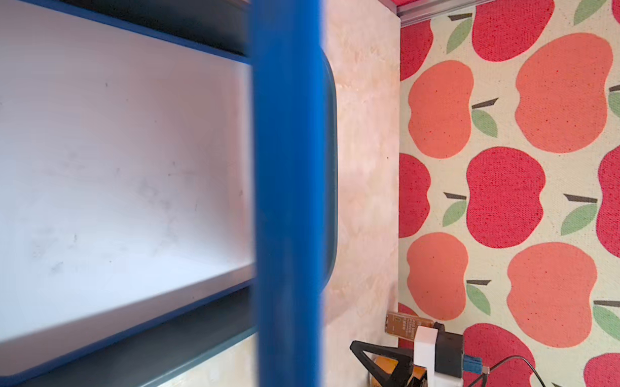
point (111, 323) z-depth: 23 cm
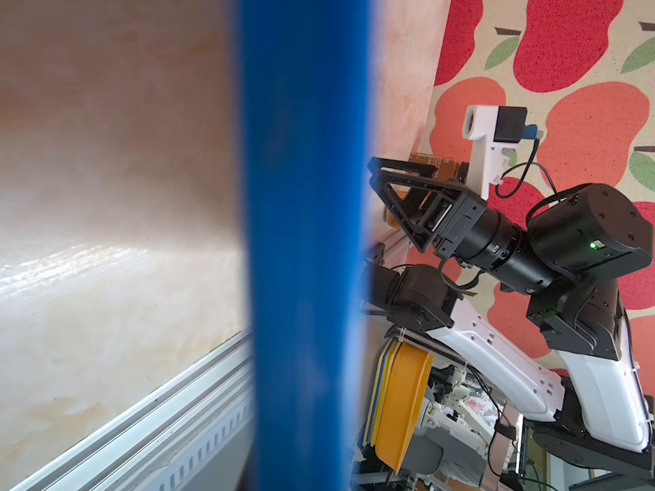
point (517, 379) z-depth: 52 cm
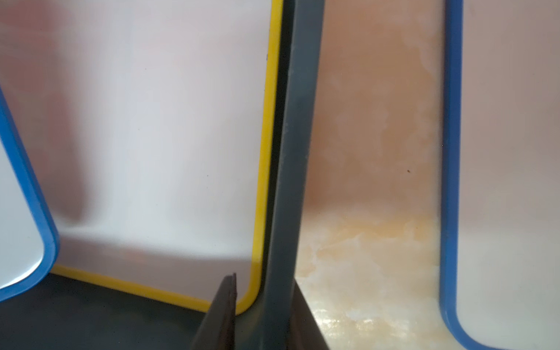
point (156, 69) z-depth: 12 cm
